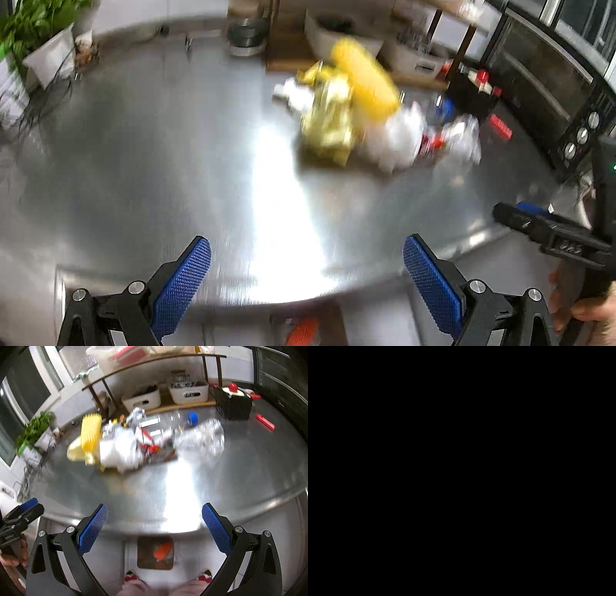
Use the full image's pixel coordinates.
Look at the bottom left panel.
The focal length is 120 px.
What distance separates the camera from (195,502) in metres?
0.181

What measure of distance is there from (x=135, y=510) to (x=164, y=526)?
0.196 feet

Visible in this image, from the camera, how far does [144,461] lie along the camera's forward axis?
9.77 inches

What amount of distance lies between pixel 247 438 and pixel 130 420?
0.329 m

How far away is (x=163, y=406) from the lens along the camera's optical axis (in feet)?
1.234

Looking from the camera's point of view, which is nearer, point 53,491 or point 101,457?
point 101,457

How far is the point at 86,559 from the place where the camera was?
45.4 cm

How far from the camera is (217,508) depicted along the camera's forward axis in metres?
0.164

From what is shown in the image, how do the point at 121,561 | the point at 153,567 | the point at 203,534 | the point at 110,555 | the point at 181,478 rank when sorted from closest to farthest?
the point at 203,534
the point at 181,478
the point at 153,567
the point at 110,555
the point at 121,561

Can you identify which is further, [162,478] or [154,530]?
[162,478]

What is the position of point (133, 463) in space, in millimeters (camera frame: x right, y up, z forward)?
(-41, 17, 236)

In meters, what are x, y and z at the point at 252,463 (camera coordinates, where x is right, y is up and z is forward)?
(0.205, 0.018, 0.181)

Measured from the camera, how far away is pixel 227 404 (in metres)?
0.234

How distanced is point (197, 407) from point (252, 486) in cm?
30.0

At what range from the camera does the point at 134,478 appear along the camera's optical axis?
0.794 ft

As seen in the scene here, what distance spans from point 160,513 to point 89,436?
7.39 inches

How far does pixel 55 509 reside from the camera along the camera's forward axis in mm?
263
